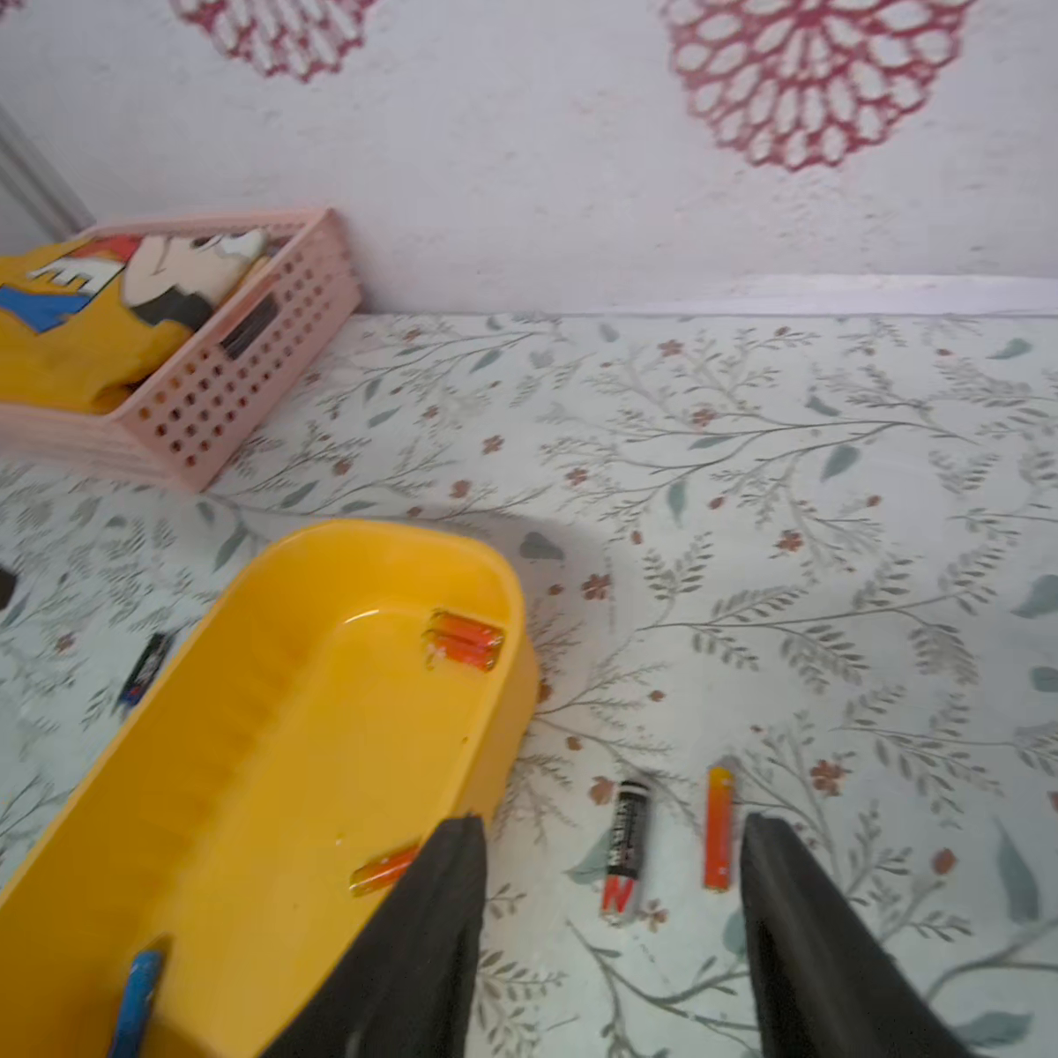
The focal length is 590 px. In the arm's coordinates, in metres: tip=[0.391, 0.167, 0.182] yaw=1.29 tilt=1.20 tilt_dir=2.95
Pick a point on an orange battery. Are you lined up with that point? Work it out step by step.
Orange battery: at (720, 777)
Spot straight below the gripper: (715, 981)
Error right in the picture: about 0.009 m
Error up in the picture: about 0.065 m
Picture right, in the arm's axes = (cos(yaw), sin(yaw)) = (cos(1.29), sin(1.29)) = (0.277, 0.961)
Picture up, in the arm's axes = (-sin(yaw), cos(yaw)) = (-0.961, 0.277)
Move = error right * picture right + error up * picture up = 0.009 * (0.277, 0.961) + 0.065 * (-0.961, 0.277) = (-0.060, 0.027) m
New position = tip + move = (0.391, 0.167) + (-0.060, 0.027) = (0.331, 0.194) m
Length of the move = sqrt((-0.060)^2 + 0.027^2) = 0.066 m
Lined up (within 0.02 m)? 0.066 >= 0.02, so no
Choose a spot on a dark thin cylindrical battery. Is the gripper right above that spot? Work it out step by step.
Dark thin cylindrical battery: at (632, 791)
Spot straight below the gripper: (715, 981)
Error right in the picture: about -0.028 m
Error up in the picture: about 0.061 m
Picture right, in the arm's axes = (cos(yaw), sin(yaw)) = (cos(1.29), sin(1.29)) = (0.277, 0.961)
Picture up, in the arm's axes = (-sin(yaw), cos(yaw)) = (-0.961, 0.277)
Move = error right * picture right + error up * picture up = -0.028 * (0.277, 0.961) + 0.061 * (-0.961, 0.277) = (-0.066, -0.010) m
New position = tip + move = (0.391, 0.167) + (-0.066, -0.010) = (0.325, 0.157) m
Length of the move = sqrt((-0.066)^2 + (-0.010)^2) = 0.067 m
Lined up (within 0.02 m)? 0.067 >= 0.02, so no
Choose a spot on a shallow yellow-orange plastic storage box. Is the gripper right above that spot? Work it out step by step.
Shallow yellow-orange plastic storage box: at (297, 751)
Spot straight below the gripper: (715, 981)
Error right in the picture: about -0.204 m
Error up in the picture: about 0.092 m
Picture right, in the arm's axes = (cos(yaw), sin(yaw)) = (cos(1.29), sin(1.29)) = (0.277, 0.961)
Picture up, in the arm's axes = (-sin(yaw), cos(yaw)) = (-0.961, 0.277)
Move = error right * picture right + error up * picture up = -0.204 * (0.277, 0.961) + 0.092 * (-0.961, 0.277) = (-0.145, -0.171) m
New position = tip + move = (0.391, 0.167) + (-0.145, -0.171) = (0.246, -0.004) m
Length of the move = sqrt((-0.145)^2 + (-0.171)^2) = 0.224 m
Lined up (within 0.02 m)? 0.224 >= 0.02, so no
